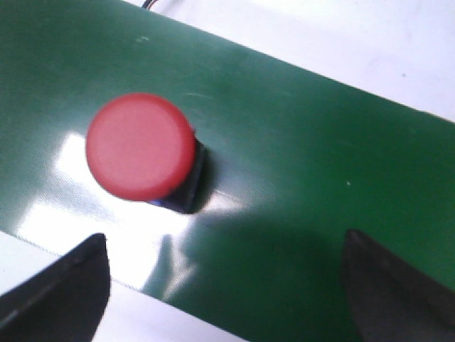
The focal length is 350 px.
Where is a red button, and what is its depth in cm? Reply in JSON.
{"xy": [141, 142], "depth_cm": 11.4}
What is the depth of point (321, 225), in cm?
19.1
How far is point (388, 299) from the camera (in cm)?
8.8
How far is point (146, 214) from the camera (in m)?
0.192
